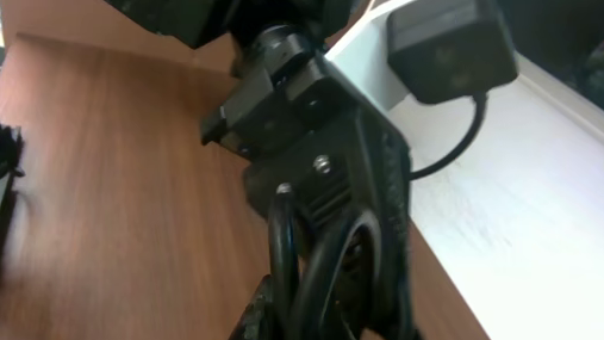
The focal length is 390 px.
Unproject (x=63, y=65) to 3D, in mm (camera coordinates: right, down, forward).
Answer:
(-505, -222, 805)

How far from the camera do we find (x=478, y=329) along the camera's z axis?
693 mm

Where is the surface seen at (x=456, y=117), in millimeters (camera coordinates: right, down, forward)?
(317, -107, 789)

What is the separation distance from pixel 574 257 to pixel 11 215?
2.646ft

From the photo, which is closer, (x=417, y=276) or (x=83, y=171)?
(x=83, y=171)

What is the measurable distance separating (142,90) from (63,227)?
0.403 m

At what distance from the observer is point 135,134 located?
0.728 metres

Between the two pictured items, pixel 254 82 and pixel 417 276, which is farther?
pixel 417 276

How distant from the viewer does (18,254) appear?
481 millimetres

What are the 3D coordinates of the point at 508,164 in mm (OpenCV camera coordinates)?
(365, -11, 683)

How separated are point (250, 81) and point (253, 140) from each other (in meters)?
0.025

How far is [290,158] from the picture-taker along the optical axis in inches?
6.60

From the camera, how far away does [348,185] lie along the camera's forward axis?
0.154 m

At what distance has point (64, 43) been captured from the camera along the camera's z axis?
2.840ft

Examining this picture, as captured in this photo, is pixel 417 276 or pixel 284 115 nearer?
pixel 284 115

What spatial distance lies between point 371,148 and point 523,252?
0.622 metres

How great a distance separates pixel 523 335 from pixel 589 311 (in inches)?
4.53

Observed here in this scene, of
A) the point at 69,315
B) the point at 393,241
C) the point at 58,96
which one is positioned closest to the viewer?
the point at 393,241

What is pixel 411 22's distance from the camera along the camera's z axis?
0.512ft

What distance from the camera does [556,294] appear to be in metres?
0.599

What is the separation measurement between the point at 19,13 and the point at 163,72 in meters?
0.310

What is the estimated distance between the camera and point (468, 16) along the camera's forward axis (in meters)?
0.141

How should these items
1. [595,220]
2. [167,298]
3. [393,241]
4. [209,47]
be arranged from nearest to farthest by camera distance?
[393,241], [167,298], [595,220], [209,47]
